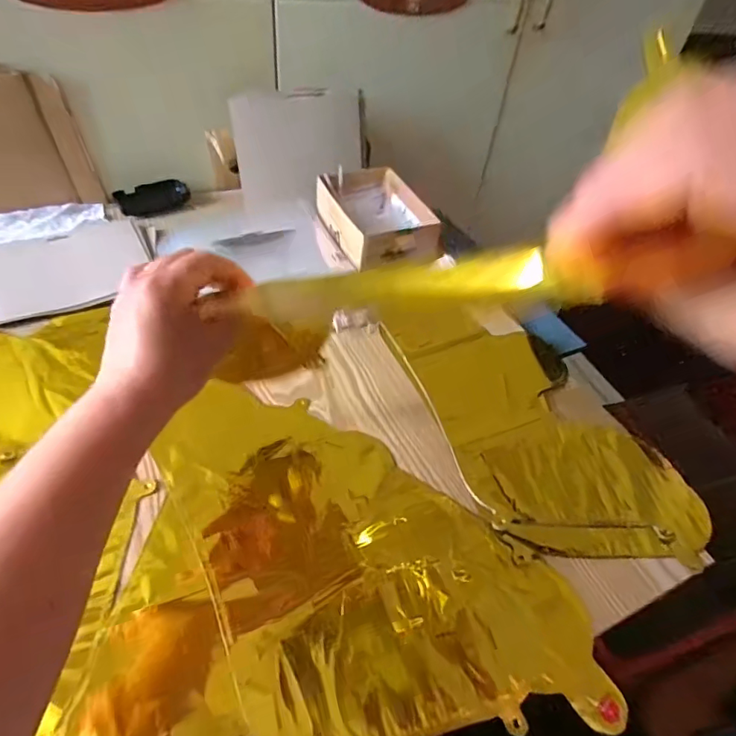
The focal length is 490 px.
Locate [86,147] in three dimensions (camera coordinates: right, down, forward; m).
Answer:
(-0.420, -0.328, 0.731)

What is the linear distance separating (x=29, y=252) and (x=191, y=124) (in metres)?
0.311

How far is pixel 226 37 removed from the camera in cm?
72.3

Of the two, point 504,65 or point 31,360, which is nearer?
point 31,360

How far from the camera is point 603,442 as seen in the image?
50.9 cm

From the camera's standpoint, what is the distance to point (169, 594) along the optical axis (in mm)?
382

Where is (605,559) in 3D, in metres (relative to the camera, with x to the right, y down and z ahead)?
(0.211, 0.170, 0.435)

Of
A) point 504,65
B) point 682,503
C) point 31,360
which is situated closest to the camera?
point 682,503

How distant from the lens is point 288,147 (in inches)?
30.31

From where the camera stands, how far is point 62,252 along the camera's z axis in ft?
2.166

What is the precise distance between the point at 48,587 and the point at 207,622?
0.171m

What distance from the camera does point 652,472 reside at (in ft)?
1.621

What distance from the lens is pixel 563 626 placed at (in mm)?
392

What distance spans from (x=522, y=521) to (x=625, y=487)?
0.115 meters

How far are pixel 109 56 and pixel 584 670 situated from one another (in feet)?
2.929

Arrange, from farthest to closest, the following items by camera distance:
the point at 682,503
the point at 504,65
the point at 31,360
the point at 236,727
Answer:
the point at 504,65 > the point at 31,360 > the point at 682,503 > the point at 236,727

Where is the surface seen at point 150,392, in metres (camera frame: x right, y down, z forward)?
(-0.125, 0.014, 0.280)

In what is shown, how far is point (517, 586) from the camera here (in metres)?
0.410

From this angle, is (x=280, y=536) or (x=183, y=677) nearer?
(x=183, y=677)

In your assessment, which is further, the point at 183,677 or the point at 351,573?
the point at 351,573

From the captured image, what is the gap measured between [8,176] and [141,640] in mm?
715

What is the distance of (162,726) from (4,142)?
2.527 ft

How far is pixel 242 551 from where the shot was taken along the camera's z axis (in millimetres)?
411
